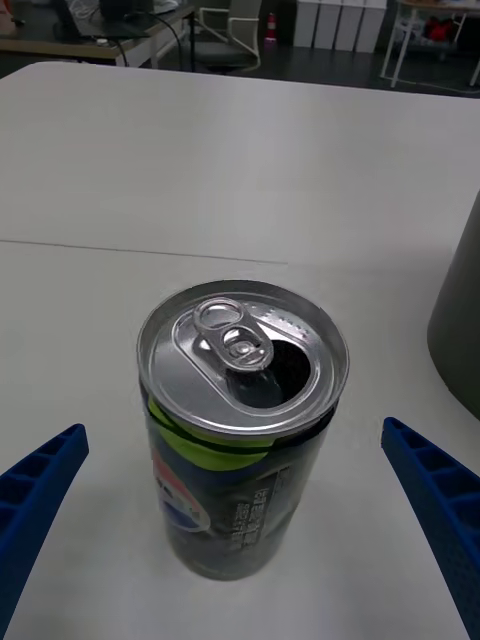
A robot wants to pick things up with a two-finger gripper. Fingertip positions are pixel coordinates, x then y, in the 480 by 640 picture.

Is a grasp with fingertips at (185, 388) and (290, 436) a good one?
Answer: No

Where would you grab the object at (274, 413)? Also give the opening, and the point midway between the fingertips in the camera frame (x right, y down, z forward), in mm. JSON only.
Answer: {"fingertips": [[113, 398], [364, 425]], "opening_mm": 77, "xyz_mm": [0, 27, 119]}

